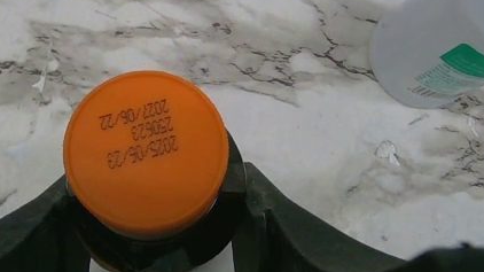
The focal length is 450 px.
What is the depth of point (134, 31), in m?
0.19
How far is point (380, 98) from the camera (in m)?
0.19
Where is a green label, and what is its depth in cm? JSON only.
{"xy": [478, 62], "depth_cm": 14.4}
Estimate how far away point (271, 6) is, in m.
0.20
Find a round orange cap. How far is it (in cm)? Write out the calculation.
Location: (146, 149)
Endpoints: (88, 94), (205, 211)
Span in pixels = √((205 − 88)² + (211 − 94)²) = 165 px
Physical span ≈ 3.3 cm
Distance from the camera = focal length × physical span ÷ span in pixels = 450 × 3.3 ÷ 165 = 9.0 cm
